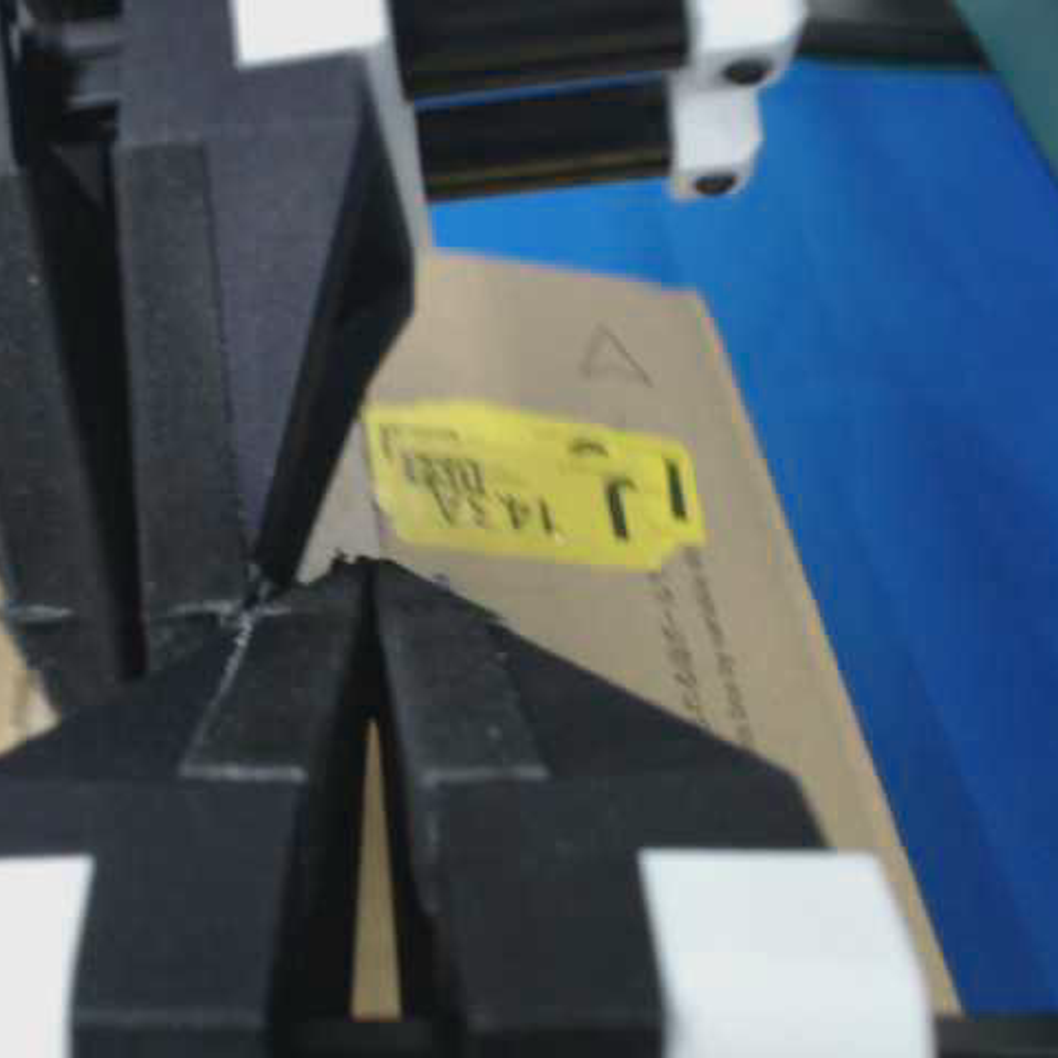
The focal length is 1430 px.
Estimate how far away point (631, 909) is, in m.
0.081
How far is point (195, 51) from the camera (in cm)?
13.9
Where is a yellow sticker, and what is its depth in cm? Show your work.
Position in the image: (534, 488)
Opposite edges: (370, 465), (702, 506)
Apparent span = √((702 - 370)² + (506 - 465)²) = 335 px
Actual span ≈ 5.9 cm
Distance = focal length · actual span / apparent span = 1430 · 5.9 / 335 = 25.2 cm
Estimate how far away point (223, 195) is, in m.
0.138
